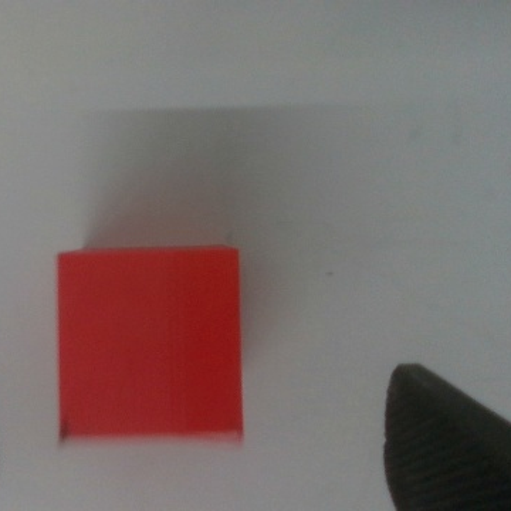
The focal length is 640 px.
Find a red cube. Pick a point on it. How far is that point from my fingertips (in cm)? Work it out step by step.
Where the fingertips would meet: pixel (187, 423), depth ~ 11.9 cm
Red cube: pixel (151, 341), depth ~ 17.9 cm
Forward = object depth - fingertip depth = 17.9 - 11.9 = 6.0 cm
Right of the fingertips ~ -0.8 cm
Down from the fingertips ~ -0.7 cm
Distance = sqrt(forward**2 + right**2 + down**2) = sqrt(6.0**2 + (-0.8)**2 + (-0.7)**2) = 6.1 cm
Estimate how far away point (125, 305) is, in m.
0.18
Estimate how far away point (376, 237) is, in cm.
23.3
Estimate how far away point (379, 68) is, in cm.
23.3
